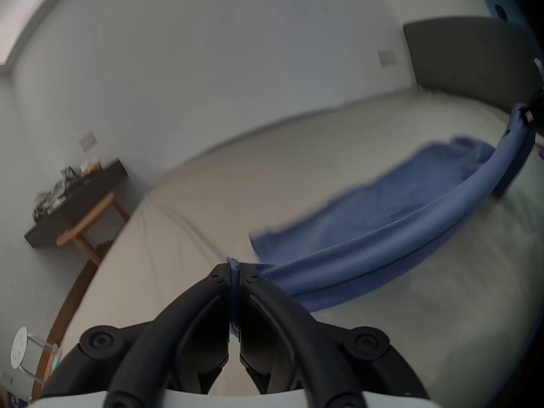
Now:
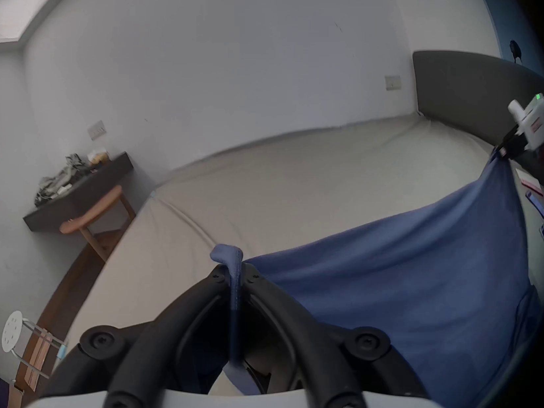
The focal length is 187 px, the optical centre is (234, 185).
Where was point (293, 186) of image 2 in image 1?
[289, 170]
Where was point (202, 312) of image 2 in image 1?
on the gripper
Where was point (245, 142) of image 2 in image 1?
[238, 135]
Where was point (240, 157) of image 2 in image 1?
[233, 150]
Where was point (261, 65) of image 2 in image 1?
[245, 53]
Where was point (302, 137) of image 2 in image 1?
[297, 122]
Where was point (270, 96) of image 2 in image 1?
[258, 84]
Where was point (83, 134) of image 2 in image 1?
[75, 146]
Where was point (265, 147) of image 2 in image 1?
[259, 137]
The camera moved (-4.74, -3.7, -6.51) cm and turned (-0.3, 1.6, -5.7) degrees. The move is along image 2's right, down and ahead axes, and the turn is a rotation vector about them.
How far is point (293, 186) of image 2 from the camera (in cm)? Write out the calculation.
Same point in image 1: (289, 170)
Lens distortion: small
Corrected for the turn = (289, 170) rotated by (0.3, -1.6, 5.7) degrees = (285, 174)
Parallax in y = 174 - 186 = -12 px
Pixels from centre = 174 - 185 = -11 px
Depth = (focal length * move down - pixels from centre * move ahead) / parallax = (187 * (-3.7) - (-11) * (-6.51)) / (-12) = (-691.9 - 71.61) / (-12) = -763.51 / (-12) = 63.6 cm
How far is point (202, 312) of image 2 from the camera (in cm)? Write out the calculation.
Same point in image 1: it moves with the camera, so can't triangulate
Depth ≈ 6.5 cm
